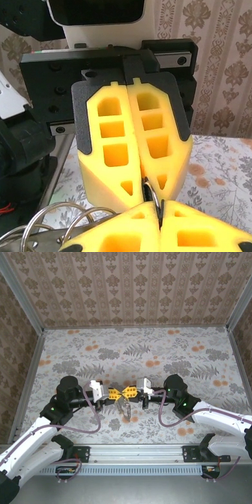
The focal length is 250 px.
Q: I'd like to know the distance between the surface at (x=143, y=72) and the surface at (x=171, y=220). No need to be exact. Say it as you would aloud.
A: three inches
Q: Give the depth of the surface at (x=162, y=138) relative to the camera. No need to be exact. Say it as you would aloud.
A: four inches
Q: how far away is the surface at (x=98, y=20) from the camera in this shot
No need to be exact. Say it as you would aloud.
A: five inches
Q: From the camera's point of view, is the surface at (x=87, y=163) or the surface at (x=171, y=220) farther away?
A: the surface at (x=87, y=163)
Q: Compute the depth of the surface at (x=121, y=100) in camera coordinates. No need to be exact. Say it as you would aloud.
A: five inches
Q: does the camera sit more than 2.9 inches from the surface at (x=143, y=72)
A: yes
